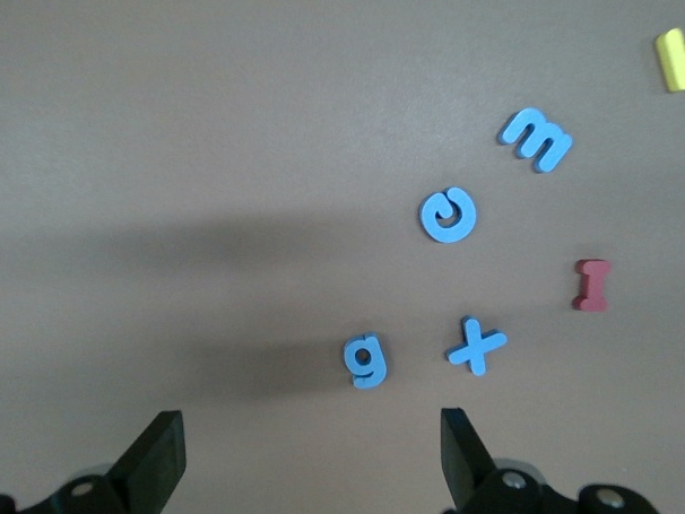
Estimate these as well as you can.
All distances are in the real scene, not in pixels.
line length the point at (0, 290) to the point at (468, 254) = 0.290 m.
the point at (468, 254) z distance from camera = 0.267 m.
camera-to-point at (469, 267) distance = 0.268 m.
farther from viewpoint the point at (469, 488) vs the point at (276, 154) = The point at (276, 154).
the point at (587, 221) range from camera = 0.264 m.
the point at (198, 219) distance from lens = 0.262 m.
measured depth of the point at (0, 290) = 0.269 m.
